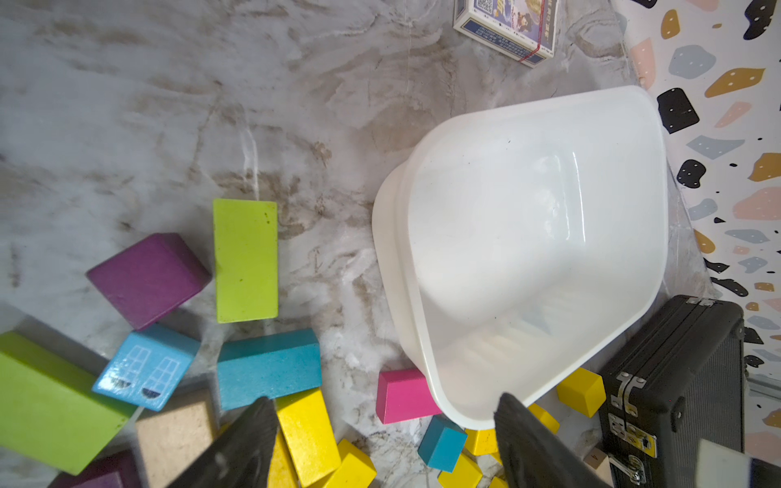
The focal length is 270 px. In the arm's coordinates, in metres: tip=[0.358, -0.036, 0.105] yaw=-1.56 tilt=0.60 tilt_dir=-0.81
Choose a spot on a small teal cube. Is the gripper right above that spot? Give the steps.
Small teal cube: at (145, 371)
Going straight down, the gripper lands at: (323, 328)
Gap right in the picture ≈ -0.086 m
Gap up in the picture ≈ -0.001 m
Picture right, in the arm's axes = (cos(yaw), sin(yaw)) = (cos(-1.56), sin(-1.56)) = (0.011, -1.000)
Picture up, in the arm's axes = (-sin(yaw), cos(yaw)) = (1.000, 0.011)
Move = gap right × picture right + gap up × picture up = -0.086 × (0.011, -1.000) + (-0.001) × (1.000, 0.011) = (-0.002, 0.086) m
New position = tip + move = (0.358, -0.036) + (-0.002, 0.086) = (0.356, 0.050) m
Length of the move = √((-0.002)² + 0.086²) = 0.086 m
Lined up (within 0.02 m)? 0.086 ≥ 0.02, so no
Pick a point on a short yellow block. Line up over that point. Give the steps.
Short yellow block: at (356, 473)
Going straight down, the gripper lands at: (323, 328)
Gap right in the picture ≈ 0.016 m
Gap up in the picture ≈ -0.089 m
Picture right, in the arm's axes = (cos(yaw), sin(yaw)) = (cos(-1.56), sin(-1.56)) = (0.011, -1.000)
Picture up, in the arm's axes = (-sin(yaw), cos(yaw)) = (1.000, 0.011)
Move = gap right × picture right + gap up × picture up = 0.016 × (0.011, -1.000) + (-0.089) × (1.000, 0.011) = (-0.089, -0.017) m
New position = tip + move = (0.358, -0.036) + (-0.089, -0.017) = (0.269, -0.053) m
Length of the move = √((-0.089)² + (-0.017)²) = 0.091 m
Lined up before moving (within 0.02 m)? 0.091 ≥ 0.02, so no
